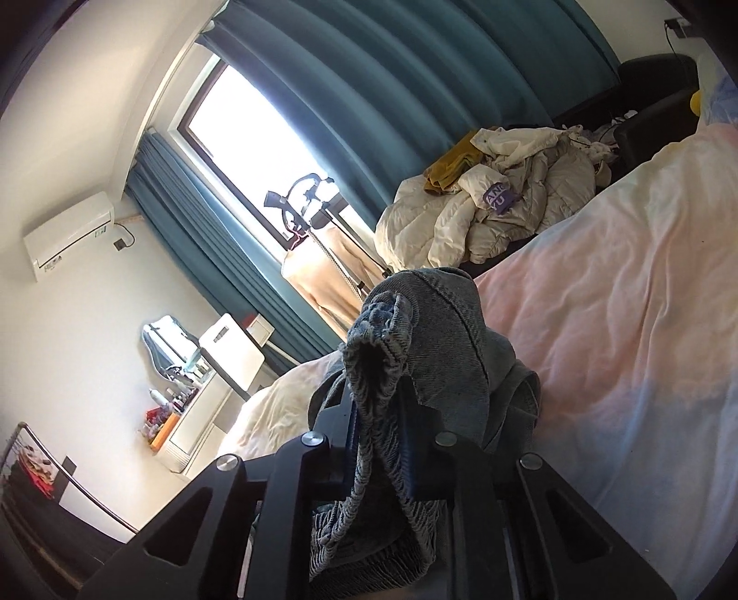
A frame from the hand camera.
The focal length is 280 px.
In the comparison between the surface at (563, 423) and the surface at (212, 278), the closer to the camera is the surface at (563, 423).
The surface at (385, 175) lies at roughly 125.9 centimeters from the camera.
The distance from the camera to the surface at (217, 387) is 133.5 centimeters.
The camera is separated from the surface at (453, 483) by 6.4 centimeters.
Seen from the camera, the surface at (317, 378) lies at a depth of 55.8 centimeters.
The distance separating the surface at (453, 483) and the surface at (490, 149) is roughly 100.5 centimeters.
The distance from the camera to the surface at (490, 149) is 78.9 centimeters.
